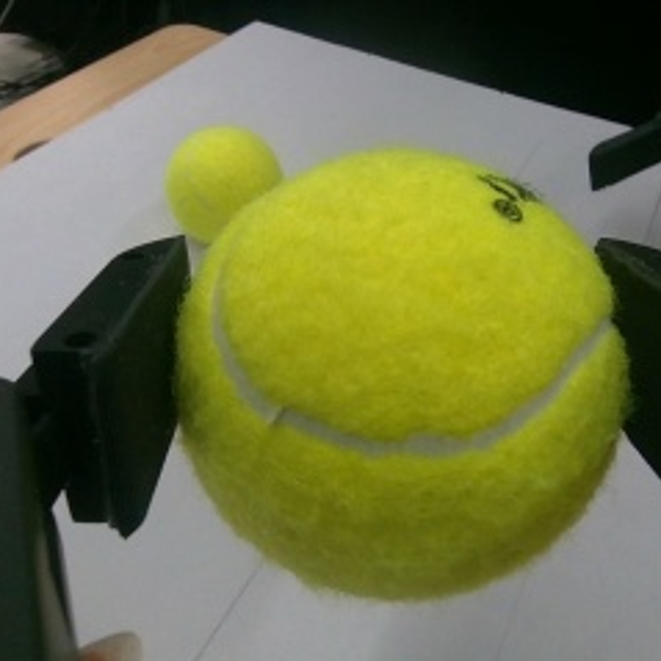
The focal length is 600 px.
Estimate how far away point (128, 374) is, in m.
0.08
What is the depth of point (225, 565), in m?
0.23
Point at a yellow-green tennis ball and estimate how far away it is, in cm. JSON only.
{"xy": [402, 374], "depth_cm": 5.9}
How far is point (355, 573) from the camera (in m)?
0.07
